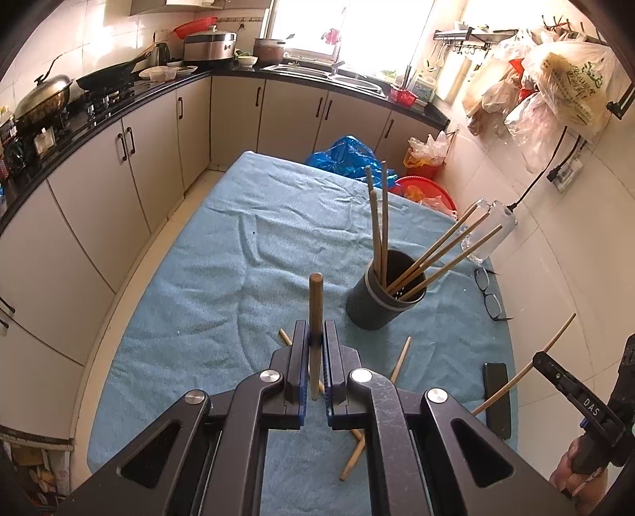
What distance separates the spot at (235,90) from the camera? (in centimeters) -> From where the picture was taken, the spot at (235,90) is about 112.9 cm away.
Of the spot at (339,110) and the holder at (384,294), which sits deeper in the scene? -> Between the spot at (339,110) and the holder at (384,294), the one lying at greater depth is the spot at (339,110).
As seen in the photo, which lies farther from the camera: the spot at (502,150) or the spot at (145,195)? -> Comparing how far the spot at (502,150) and the spot at (145,195) are from the camera, the farther is the spot at (145,195).
